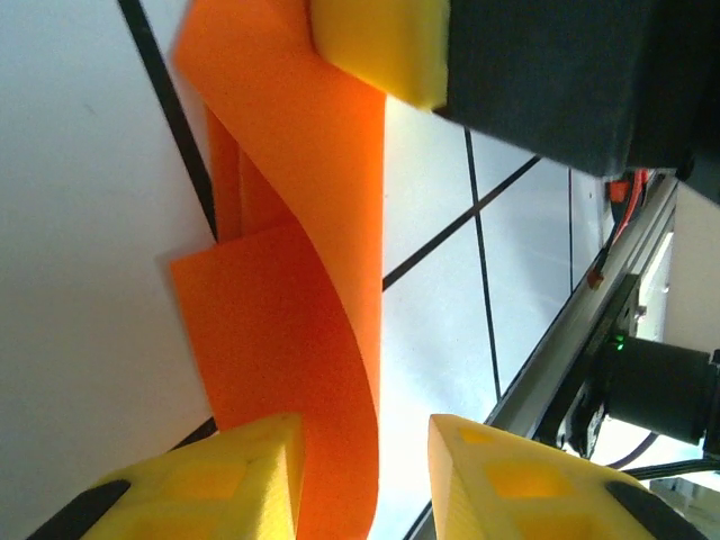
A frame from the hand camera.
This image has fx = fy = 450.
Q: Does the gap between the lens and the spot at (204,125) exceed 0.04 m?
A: yes
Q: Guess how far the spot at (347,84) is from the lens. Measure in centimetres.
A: 10.4
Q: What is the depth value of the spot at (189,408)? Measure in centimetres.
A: 9.2
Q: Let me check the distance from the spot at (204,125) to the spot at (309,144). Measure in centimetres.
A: 2.4
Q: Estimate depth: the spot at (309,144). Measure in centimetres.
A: 9.9
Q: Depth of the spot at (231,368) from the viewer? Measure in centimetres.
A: 9.6
